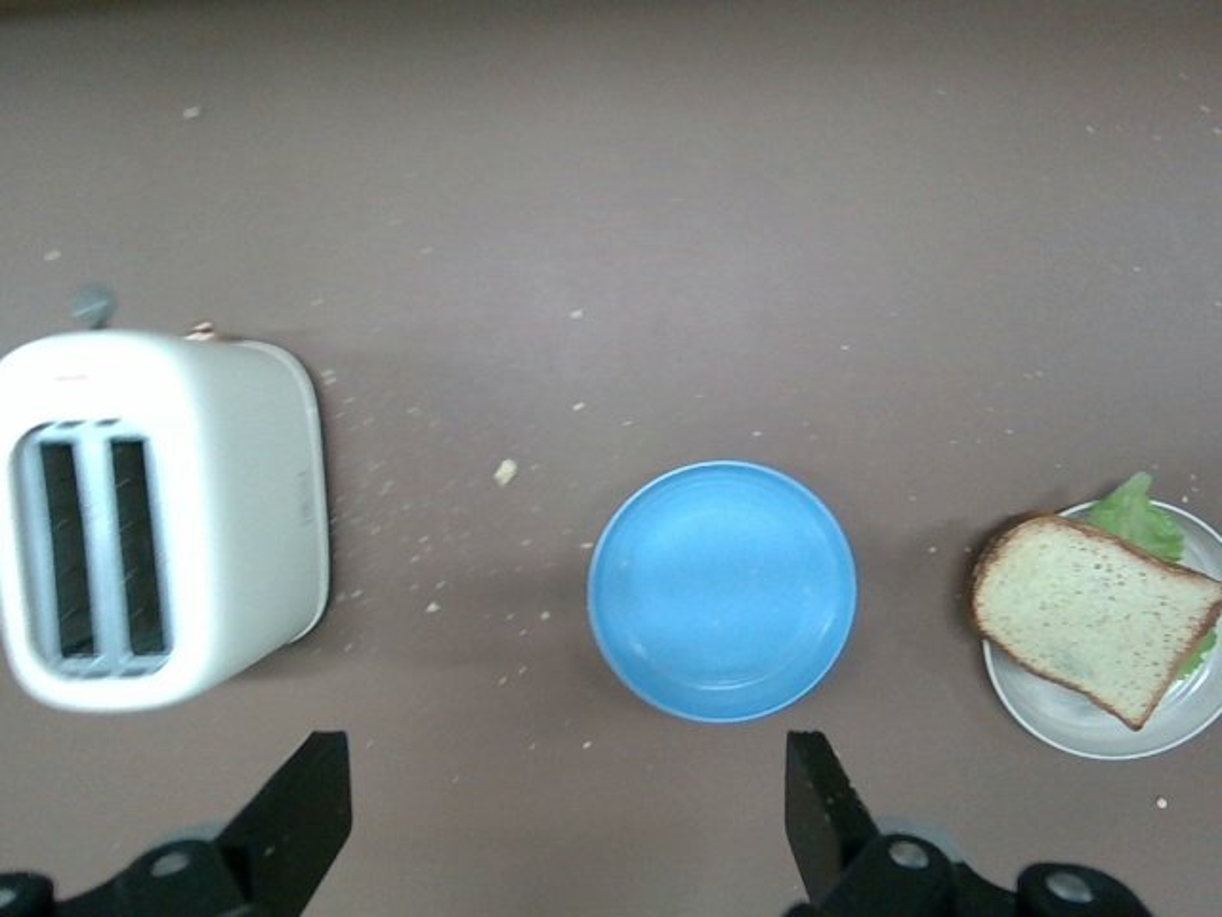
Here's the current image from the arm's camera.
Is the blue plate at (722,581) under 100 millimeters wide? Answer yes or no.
No.
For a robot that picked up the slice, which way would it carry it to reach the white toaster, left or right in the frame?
left
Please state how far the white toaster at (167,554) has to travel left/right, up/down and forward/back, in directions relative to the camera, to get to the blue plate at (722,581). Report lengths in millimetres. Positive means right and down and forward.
339, 38, 154
